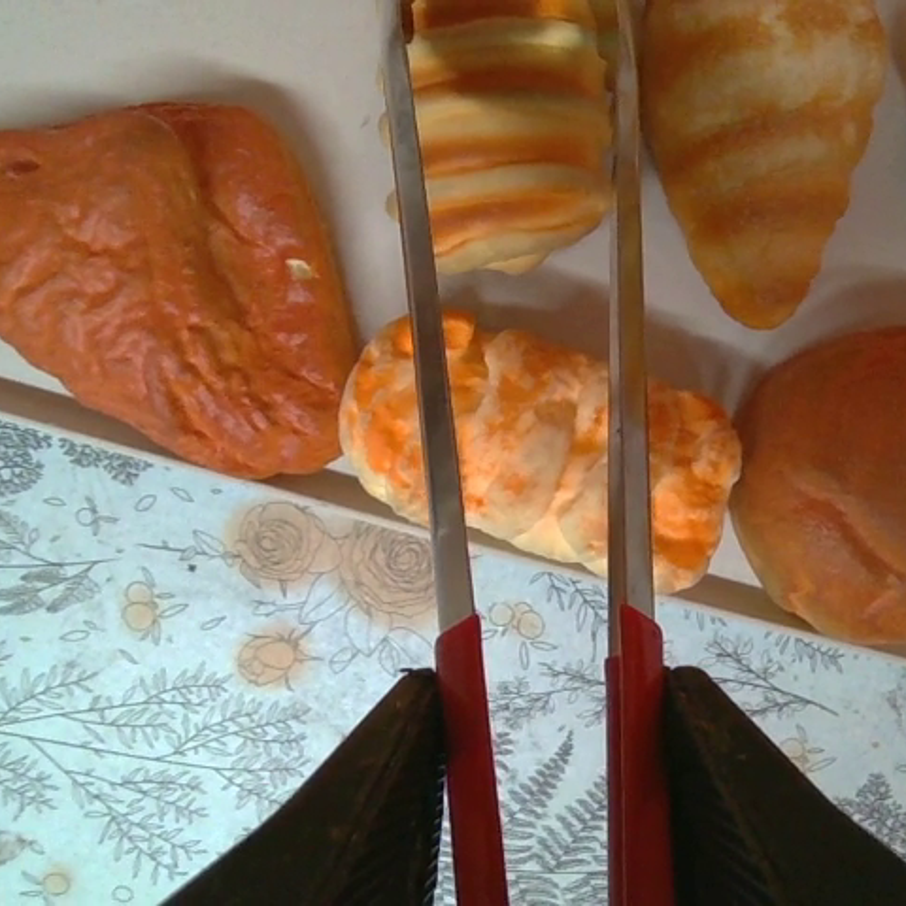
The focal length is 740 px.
**Question:** If the robot grabbed at the view's centre and missed the striped loaf near (763, 89), which way should the next attempt move, right or left?
**Answer:** right

**Question:** Dragging the striped loaf near (763, 89) to the right in the image: toward the centre or away from the centre?
**Answer:** away from the centre

